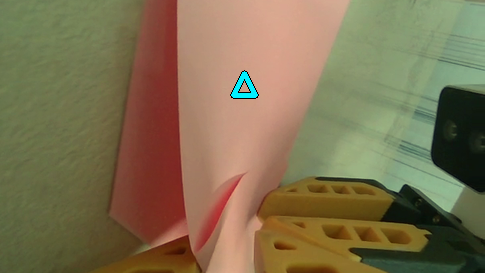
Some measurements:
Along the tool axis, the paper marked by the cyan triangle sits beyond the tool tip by 2.6 cm.
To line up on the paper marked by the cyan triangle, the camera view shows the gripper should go up.
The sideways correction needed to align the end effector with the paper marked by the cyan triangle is 0.5 cm to the right.
